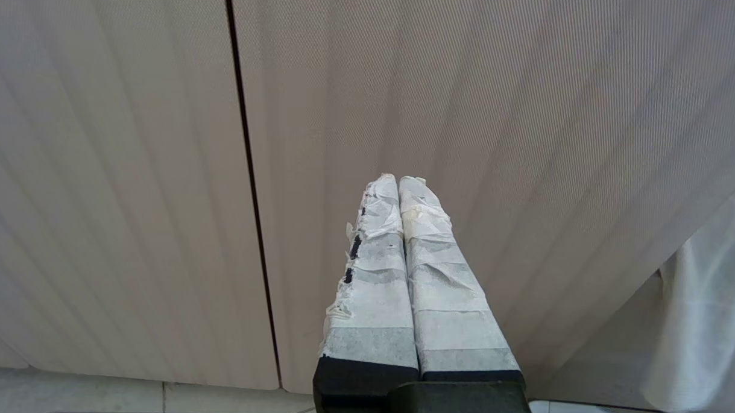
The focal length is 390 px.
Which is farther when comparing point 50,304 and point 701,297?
point 50,304

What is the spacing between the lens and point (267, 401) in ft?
2.097

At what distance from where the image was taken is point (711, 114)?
0.268 meters

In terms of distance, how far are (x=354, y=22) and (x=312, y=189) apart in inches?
5.46

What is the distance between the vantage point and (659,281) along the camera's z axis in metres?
0.411

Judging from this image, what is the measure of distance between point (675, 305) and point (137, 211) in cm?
53.9

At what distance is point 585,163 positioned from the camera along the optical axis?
30.0 cm

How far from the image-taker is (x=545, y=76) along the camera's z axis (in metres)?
0.254

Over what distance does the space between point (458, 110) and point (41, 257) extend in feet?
1.455

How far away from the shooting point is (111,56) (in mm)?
256

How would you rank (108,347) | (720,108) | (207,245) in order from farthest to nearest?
(108,347), (207,245), (720,108)

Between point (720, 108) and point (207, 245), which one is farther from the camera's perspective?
point (207, 245)

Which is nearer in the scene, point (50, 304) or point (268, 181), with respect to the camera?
point (268, 181)

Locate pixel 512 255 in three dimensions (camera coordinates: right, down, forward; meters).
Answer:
(0.140, 0.048, 0.378)

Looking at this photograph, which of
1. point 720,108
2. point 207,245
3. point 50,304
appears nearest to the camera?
point 720,108

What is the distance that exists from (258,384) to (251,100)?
0.496 m

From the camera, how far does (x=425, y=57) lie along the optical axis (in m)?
0.249

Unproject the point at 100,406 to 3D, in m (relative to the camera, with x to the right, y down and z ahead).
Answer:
(-0.443, 0.331, 0.637)

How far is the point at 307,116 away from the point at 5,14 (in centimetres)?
19.0

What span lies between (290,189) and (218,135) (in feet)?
0.232

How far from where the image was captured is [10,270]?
0.424 meters

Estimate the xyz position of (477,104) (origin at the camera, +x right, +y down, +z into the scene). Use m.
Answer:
(0.075, -0.070, 0.270)

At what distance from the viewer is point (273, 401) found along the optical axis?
0.639 meters
